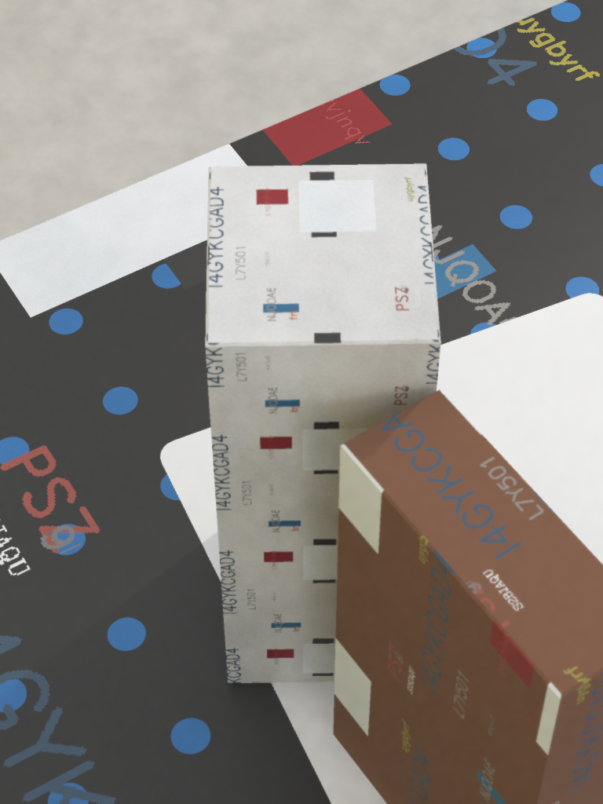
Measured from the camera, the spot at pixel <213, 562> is 730 millimetres away.
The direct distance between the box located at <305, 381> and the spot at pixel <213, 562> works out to 192 millimetres.
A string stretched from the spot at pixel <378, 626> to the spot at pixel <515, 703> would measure 76 millimetres.
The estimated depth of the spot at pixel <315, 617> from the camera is 661 millimetres.
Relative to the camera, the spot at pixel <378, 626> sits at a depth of 587 millimetres.
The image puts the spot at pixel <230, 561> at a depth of 631 millimetres.
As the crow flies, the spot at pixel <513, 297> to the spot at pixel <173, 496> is 176 millimetres.
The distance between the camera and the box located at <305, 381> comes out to 554 millimetres.
